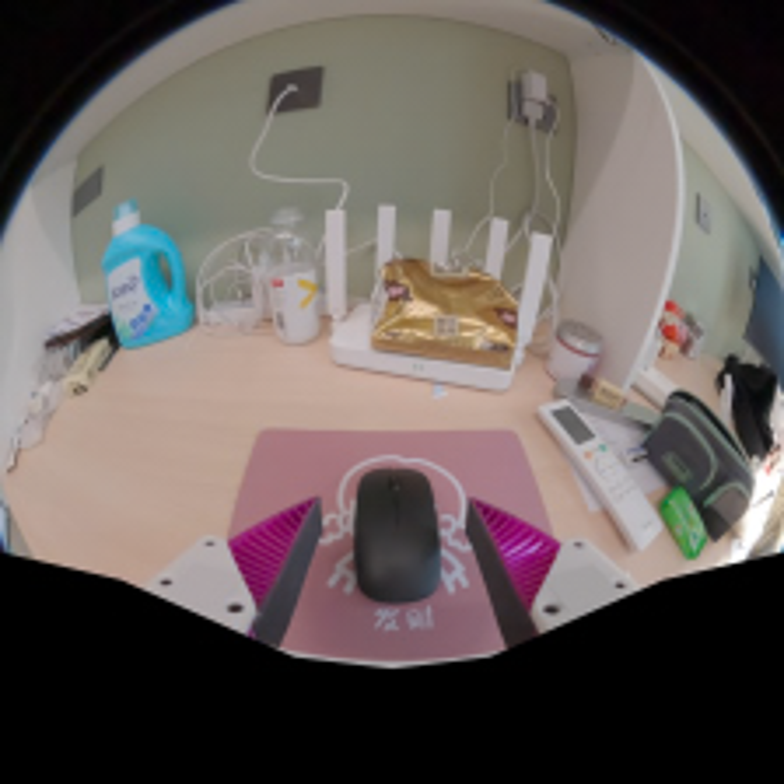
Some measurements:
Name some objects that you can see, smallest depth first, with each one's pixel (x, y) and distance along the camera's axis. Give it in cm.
pink mouse pad: [456, 621]; 15.7 cm
black computer mouse: [397, 537]; 17.9 cm
white remote control: [628, 505]; 20.0 cm
gold foil package: [470, 320]; 31.4 cm
white can: [575, 351]; 32.9 cm
clear plastic bottle: [288, 267]; 34.4 cm
white can: [292, 292]; 35.6 cm
white wifi router: [351, 330]; 37.9 cm

